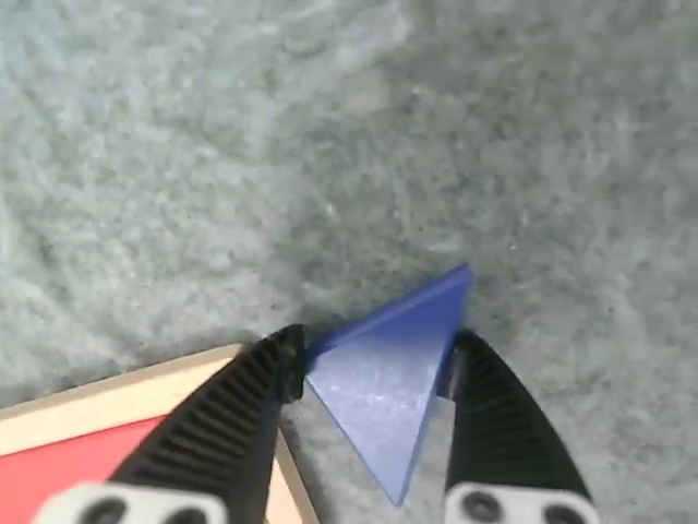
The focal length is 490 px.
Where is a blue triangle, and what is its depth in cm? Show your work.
Location: (374, 373)
Edges: (311, 346), (436, 387)
Size in pixels = sqrt((436 - 311)**2 + (387 - 346)**2) = 132 px
Actual size ~ 3.0 cm
Distance from the camera = focal length * actual size / size in pixels = 490 * 3.0 / 132 = 11.1 cm
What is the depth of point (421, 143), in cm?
10.7
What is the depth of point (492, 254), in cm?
11.2
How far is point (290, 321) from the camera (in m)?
0.123
